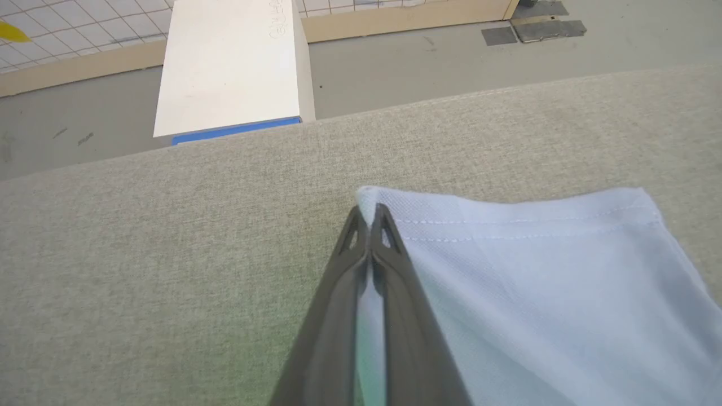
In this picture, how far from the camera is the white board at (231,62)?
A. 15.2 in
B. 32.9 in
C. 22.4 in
A.
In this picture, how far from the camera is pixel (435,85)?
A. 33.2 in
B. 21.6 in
B.
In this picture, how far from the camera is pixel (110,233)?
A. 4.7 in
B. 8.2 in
A.
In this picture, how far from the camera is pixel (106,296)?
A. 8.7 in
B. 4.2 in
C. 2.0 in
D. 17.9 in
B.
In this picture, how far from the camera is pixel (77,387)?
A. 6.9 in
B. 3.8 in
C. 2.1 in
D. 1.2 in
B.
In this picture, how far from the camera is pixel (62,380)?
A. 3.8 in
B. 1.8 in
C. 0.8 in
A.
